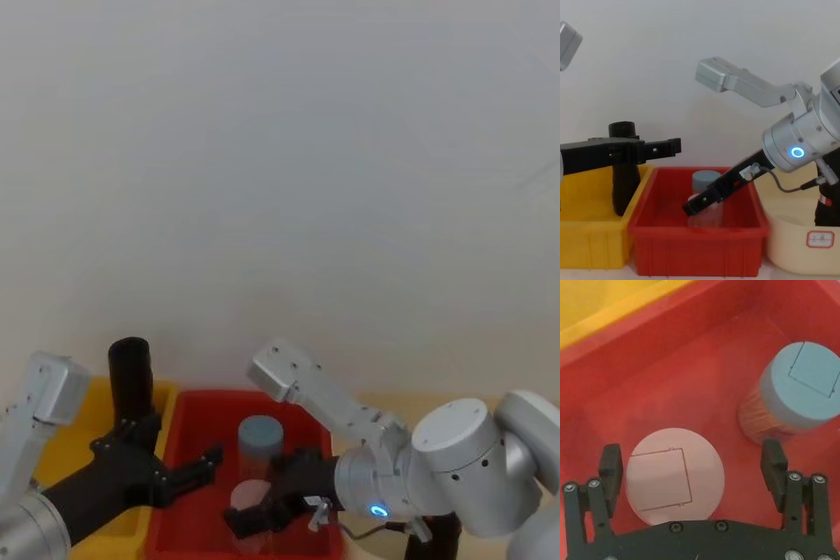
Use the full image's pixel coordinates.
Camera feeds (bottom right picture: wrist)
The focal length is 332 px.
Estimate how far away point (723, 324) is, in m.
0.288
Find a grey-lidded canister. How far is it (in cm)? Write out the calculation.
Pixel: (803, 386)
Opposite edges: (774, 358), (809, 429)
Size in pixels = √((809 − 774)² + (429 − 358)²) = 79 px
Physical size ≈ 4.6 cm
Distance from the camera = focal length × physical size ÷ size in pixels = 332 × 4.6 ÷ 79 = 19.3 cm
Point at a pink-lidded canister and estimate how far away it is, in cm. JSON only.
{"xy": [675, 478], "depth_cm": 16.1}
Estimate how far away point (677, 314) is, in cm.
23.0
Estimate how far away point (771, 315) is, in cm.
28.7
